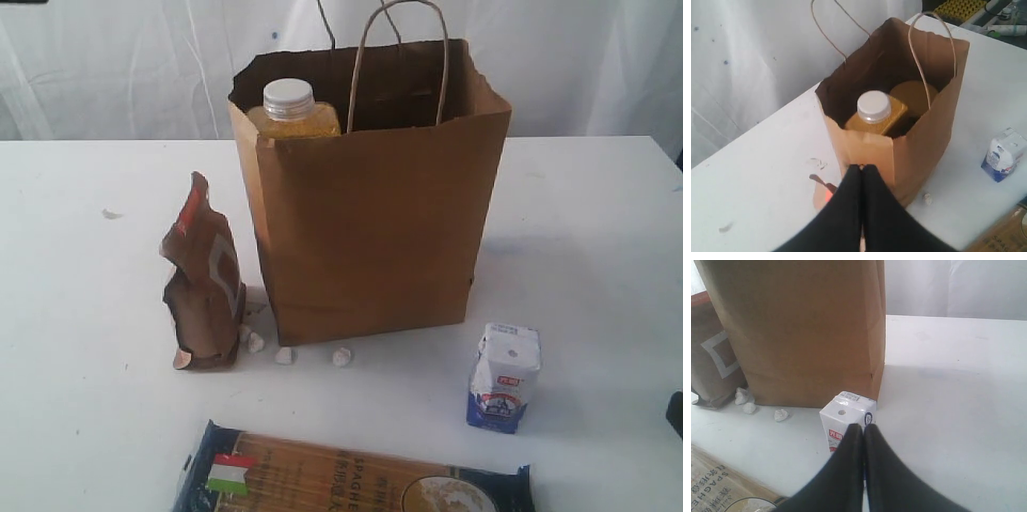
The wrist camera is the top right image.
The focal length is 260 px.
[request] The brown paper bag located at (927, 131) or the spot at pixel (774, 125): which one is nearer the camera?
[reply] brown paper bag located at (927, 131)
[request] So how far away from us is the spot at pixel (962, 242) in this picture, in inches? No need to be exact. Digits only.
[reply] 17
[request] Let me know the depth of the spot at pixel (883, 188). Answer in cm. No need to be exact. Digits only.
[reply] 9
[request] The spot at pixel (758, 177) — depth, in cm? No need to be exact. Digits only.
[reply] 61
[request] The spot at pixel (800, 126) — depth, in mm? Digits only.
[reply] 692
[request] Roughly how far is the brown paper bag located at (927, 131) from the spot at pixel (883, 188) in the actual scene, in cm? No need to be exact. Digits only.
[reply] 26
